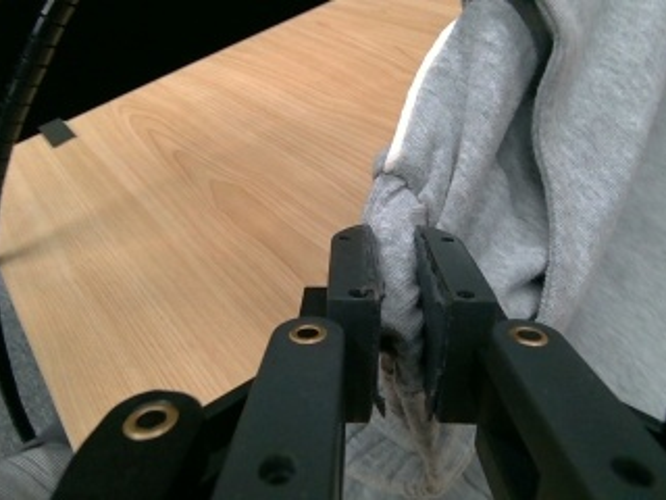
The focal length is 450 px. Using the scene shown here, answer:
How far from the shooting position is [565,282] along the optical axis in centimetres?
13.3

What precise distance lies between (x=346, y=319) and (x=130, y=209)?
0.913 ft

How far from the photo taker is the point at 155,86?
44.6cm

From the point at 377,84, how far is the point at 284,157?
0.116 m

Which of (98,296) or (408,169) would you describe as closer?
(408,169)

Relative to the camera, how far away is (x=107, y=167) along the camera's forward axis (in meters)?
0.356

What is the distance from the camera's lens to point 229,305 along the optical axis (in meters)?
0.243

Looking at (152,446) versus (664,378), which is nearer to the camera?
(152,446)

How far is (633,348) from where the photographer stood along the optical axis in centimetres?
18.4

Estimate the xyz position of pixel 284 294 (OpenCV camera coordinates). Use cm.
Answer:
(-2.5, 2.4, 24.2)

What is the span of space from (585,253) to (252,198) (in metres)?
0.213

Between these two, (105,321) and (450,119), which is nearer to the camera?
(450,119)

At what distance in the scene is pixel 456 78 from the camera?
138mm

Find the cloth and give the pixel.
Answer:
[527,136]

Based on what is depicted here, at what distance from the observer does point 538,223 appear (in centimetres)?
15.4

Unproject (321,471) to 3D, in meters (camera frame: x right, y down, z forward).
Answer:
(-0.001, 0.023, 0.047)

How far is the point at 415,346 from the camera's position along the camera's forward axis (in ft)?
0.299

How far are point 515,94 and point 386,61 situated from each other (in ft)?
0.961
